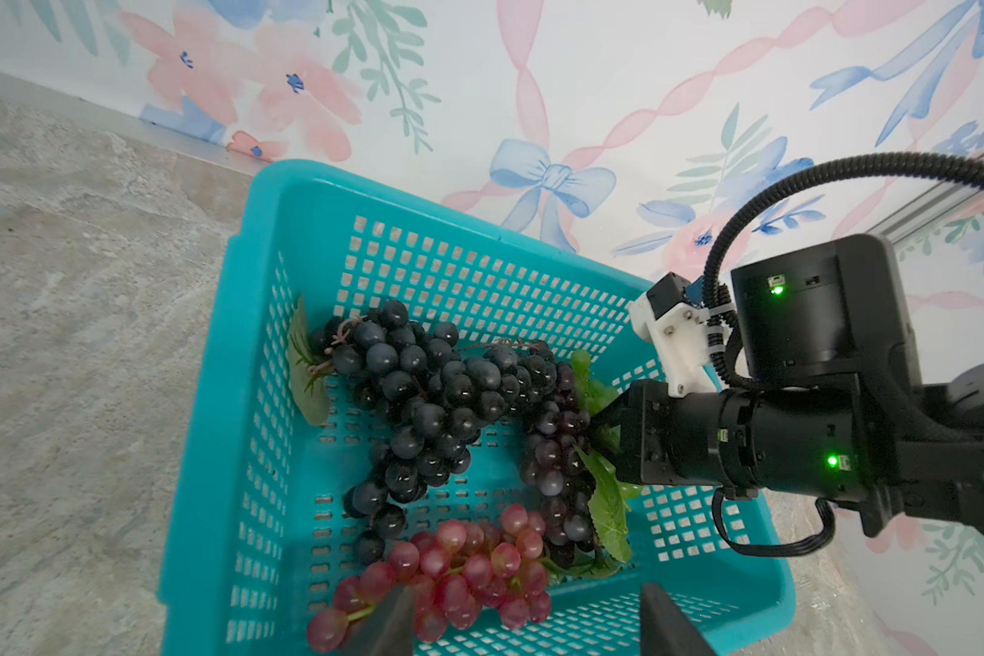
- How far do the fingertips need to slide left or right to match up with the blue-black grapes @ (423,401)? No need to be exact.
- left: 6 cm
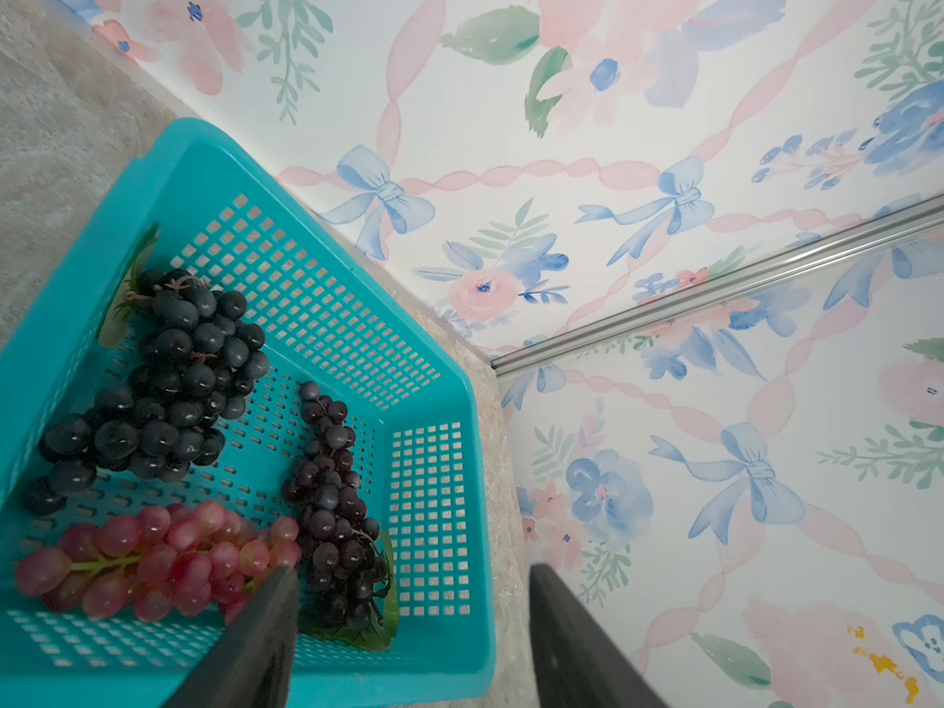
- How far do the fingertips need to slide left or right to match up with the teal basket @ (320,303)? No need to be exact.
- left: 8 cm
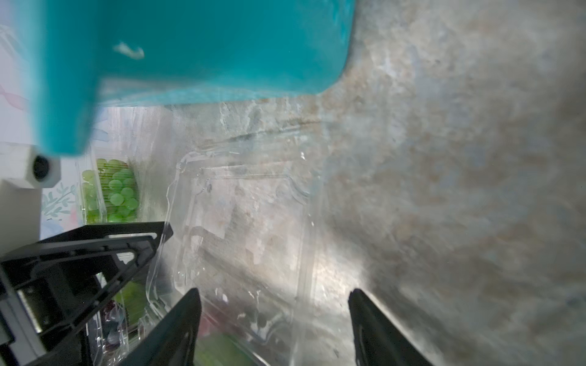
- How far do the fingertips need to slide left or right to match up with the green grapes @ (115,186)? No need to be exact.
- left: 29 cm
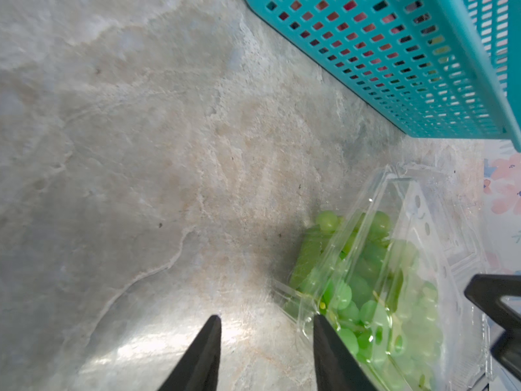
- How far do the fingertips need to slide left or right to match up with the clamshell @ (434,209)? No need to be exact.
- right: 27 cm
